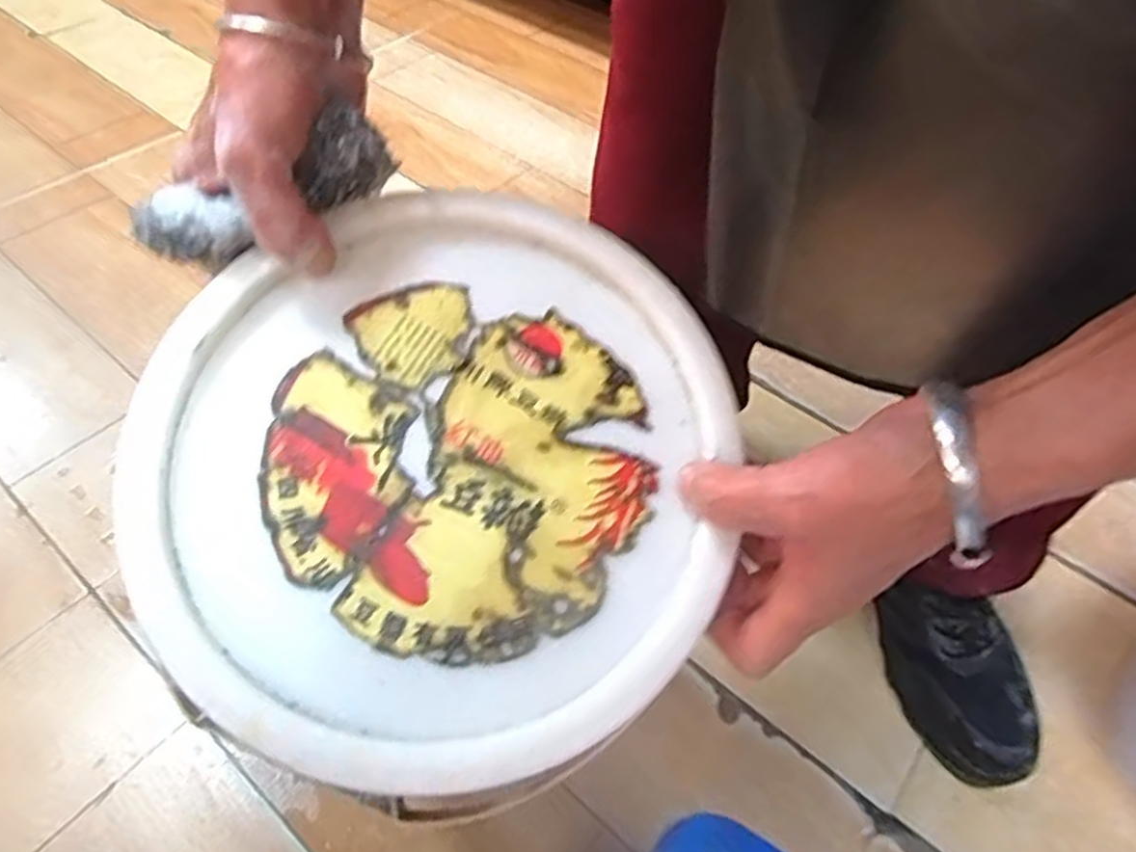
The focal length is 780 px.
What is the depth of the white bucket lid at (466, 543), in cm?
31.2
